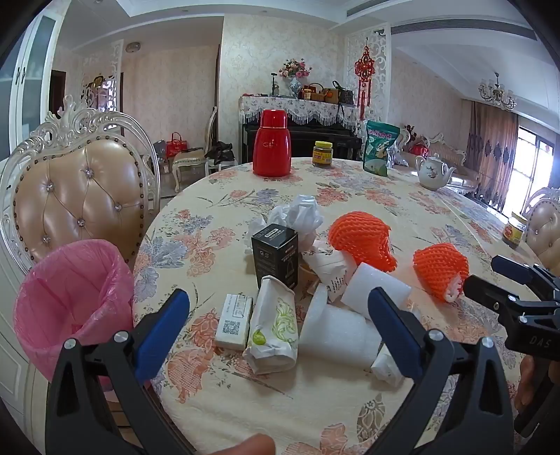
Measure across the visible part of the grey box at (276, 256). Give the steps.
Physical size ≈ 5.2 cm
Opposite edges: (253, 256), (298, 256)
Size in pixels = 298 - 253 = 45 px
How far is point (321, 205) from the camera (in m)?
0.539
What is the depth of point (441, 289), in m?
0.241
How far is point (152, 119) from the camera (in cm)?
305.3
